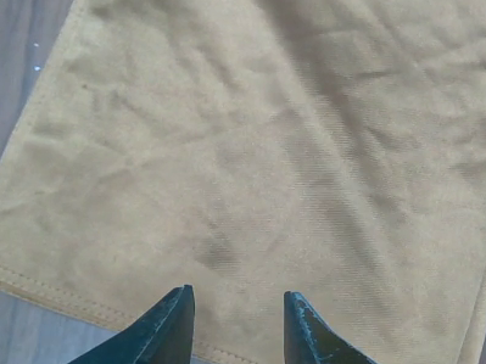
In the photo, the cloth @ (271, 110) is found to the right of the gripper.
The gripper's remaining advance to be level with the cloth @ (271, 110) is 13 cm.
